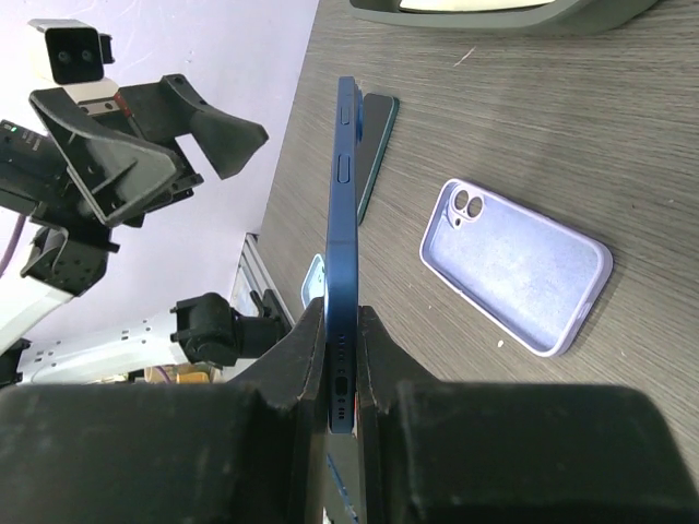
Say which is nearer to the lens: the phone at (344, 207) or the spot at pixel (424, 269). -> the phone at (344, 207)
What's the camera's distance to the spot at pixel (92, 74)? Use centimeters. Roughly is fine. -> approx. 35 centimeters
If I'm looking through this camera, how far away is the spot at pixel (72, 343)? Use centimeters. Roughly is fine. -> approx. 54 centimeters
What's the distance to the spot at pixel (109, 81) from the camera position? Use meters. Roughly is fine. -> approx. 0.36 meters
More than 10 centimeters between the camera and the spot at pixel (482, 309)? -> yes
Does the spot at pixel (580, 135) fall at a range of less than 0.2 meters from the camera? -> no
